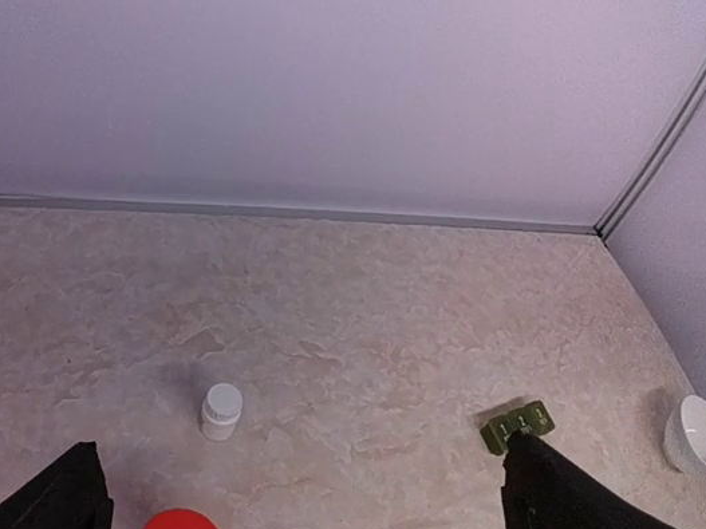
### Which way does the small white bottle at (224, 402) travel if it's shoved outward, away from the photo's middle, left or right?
Left.

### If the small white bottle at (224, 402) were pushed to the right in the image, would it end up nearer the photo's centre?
Yes.

